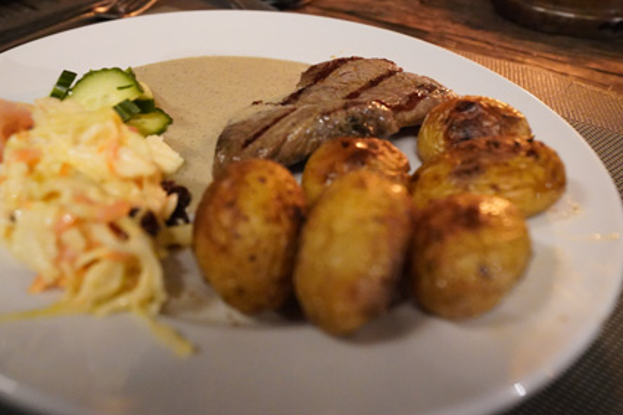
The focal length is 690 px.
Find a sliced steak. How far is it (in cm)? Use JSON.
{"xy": [329, 111], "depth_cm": 31.8}
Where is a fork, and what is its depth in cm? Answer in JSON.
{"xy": [52, 24], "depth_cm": 40.5}
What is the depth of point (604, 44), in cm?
44.4
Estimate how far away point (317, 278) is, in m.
0.215
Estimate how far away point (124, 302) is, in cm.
22.0
